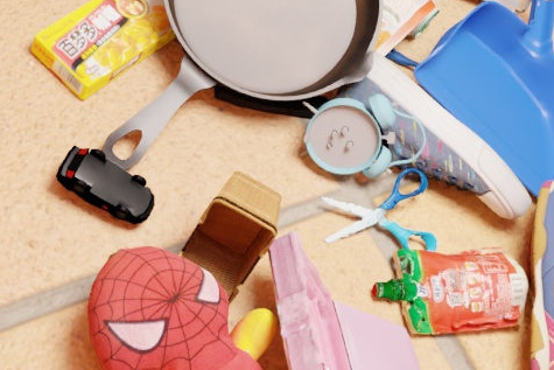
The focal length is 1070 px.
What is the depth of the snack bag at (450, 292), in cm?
103.4
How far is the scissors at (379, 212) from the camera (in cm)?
106.0
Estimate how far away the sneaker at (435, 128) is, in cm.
111.1
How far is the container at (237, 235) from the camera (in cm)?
94.1
